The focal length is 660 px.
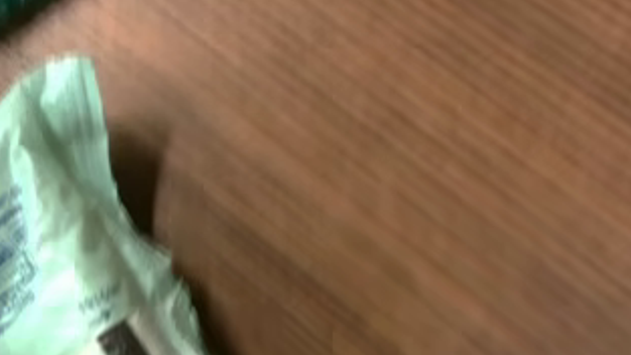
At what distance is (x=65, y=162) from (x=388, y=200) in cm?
5.3

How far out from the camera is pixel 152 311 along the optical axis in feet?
0.299

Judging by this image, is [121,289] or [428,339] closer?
[121,289]

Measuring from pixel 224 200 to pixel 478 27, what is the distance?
5.2 centimetres

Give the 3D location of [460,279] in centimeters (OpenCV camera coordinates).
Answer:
(2.3, 1.6, 11.3)

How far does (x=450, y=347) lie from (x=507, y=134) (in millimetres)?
36

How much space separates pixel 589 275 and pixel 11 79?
0.342 feet

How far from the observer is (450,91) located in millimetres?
115

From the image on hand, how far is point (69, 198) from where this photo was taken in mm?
89

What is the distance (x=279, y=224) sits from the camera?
0.371 ft

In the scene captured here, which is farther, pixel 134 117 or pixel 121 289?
pixel 134 117

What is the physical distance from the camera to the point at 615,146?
0.115 meters

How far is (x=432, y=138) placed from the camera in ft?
0.374

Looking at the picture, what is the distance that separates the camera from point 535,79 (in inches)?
4.53

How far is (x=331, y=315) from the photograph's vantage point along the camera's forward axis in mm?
113

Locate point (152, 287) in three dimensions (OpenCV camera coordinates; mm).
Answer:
(-24, 16, 93)

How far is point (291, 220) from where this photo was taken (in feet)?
0.371

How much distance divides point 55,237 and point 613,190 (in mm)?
88

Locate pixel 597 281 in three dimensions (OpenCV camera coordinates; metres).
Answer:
(0.044, 0.016, 0.114)

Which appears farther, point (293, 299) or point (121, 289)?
point (293, 299)

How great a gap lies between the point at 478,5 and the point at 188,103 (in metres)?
0.052
